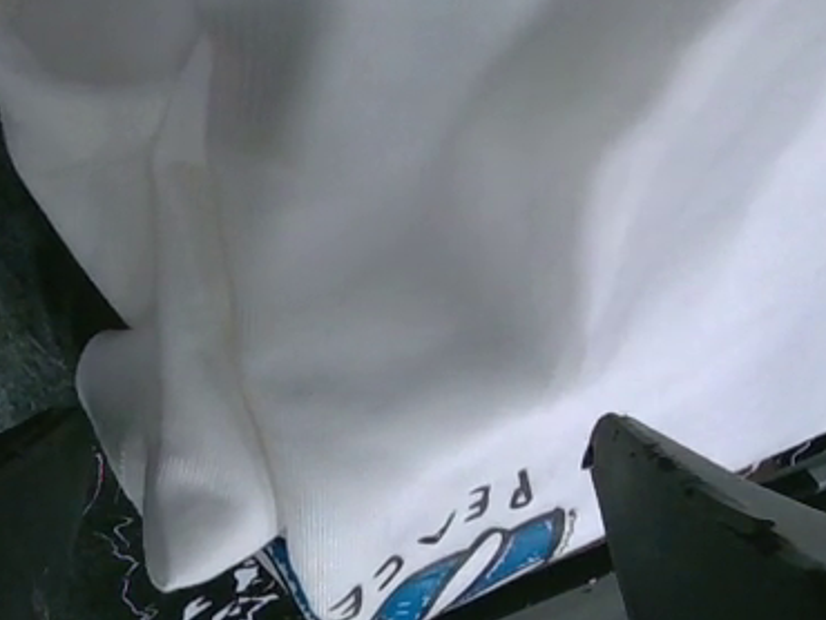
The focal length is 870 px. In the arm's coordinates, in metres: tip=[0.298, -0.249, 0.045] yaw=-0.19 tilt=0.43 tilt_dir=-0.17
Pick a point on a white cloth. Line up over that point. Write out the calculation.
White cloth: at (724, 197)
Spot straight below the gripper: (342, 424)
Error right in the image ~ 0.059 m
Error up in the image ~ 0.039 m
Image right, in the arm's axes = (cos(yaw), sin(yaw)) = (cos(-0.19), sin(-0.19)) = (0.982, -0.189)
Image up, in the arm's axes = (-sin(yaw), cos(yaw)) = (0.189, 0.982)
Move = error right * image right + error up * image up = 0.059 * (0.982, -0.189) + 0.039 * (0.189, 0.982) = (0.065, 0.027) m
New position = tip + move = (0.298, -0.249) + (0.065, 0.027) = (0.363, -0.222) m
Length of the move = sqrt(0.065**2 + 0.027**2) = 0.070 m
Lined up already (within 0.02 m)? 0.070 >= 0.02, so no
